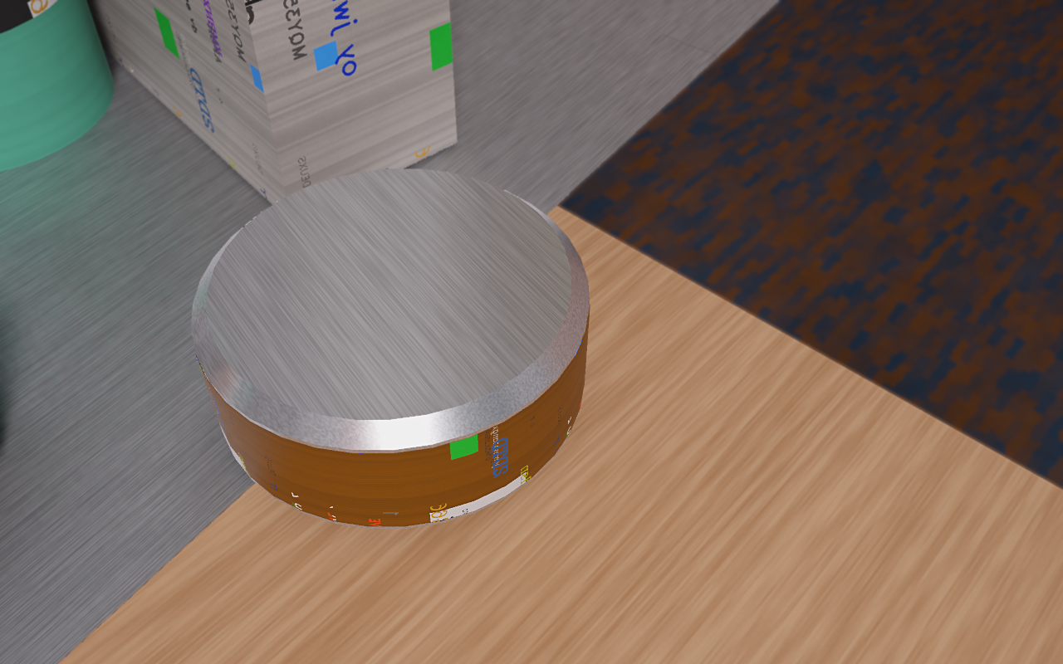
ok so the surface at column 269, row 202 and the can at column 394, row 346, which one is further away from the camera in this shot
the surface at column 269, row 202

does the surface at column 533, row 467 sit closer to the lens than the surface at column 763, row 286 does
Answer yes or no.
yes

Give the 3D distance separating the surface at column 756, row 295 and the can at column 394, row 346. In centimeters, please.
133.2 centimeters

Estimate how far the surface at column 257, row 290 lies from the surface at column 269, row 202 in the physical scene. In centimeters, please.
8.2 centimeters

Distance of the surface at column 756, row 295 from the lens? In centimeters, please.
147.9 centimeters

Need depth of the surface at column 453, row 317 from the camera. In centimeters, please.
20.4 centimeters

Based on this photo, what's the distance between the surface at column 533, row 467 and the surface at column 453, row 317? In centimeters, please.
3.7 centimeters

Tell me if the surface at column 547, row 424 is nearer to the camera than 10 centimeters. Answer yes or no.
no

